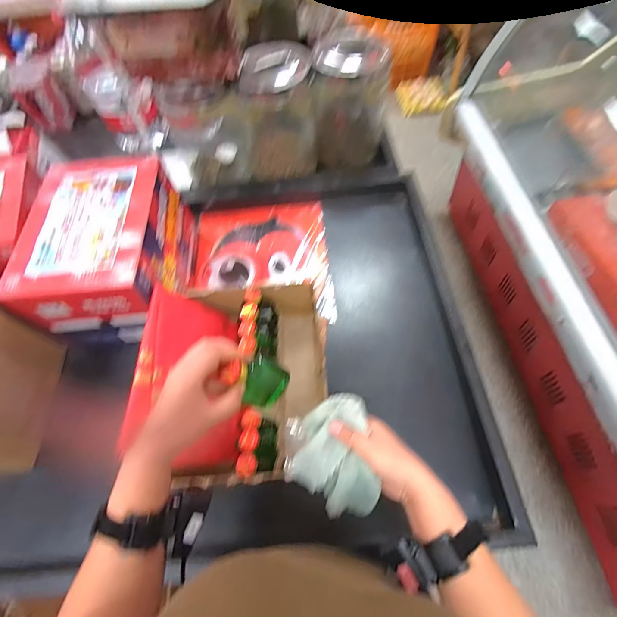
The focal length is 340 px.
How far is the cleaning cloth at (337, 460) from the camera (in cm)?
45.3
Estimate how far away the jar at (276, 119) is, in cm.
84.5
